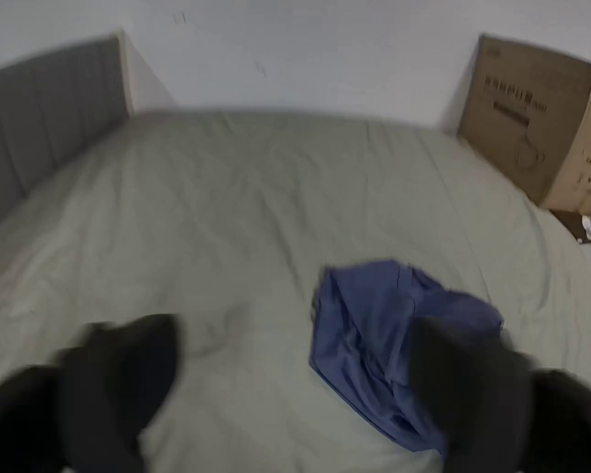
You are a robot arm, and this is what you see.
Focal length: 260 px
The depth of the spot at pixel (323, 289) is 34.6 centimeters.
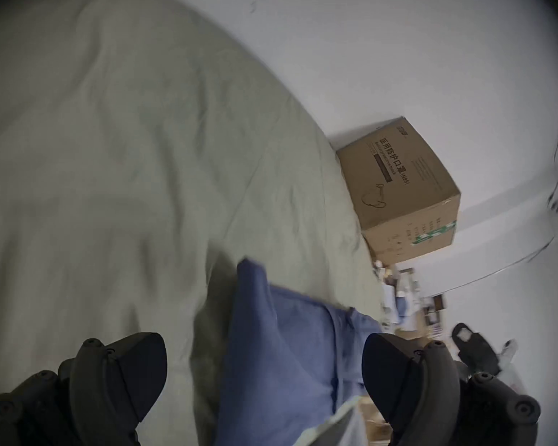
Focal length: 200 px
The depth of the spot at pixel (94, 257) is 8.8 centimeters.
